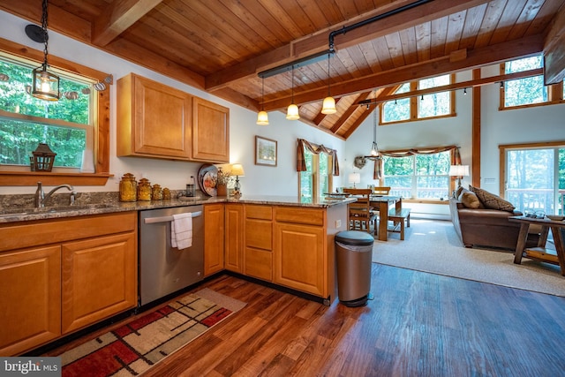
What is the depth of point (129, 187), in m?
2.438
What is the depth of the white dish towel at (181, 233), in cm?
222.1
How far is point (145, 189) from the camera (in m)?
2.535
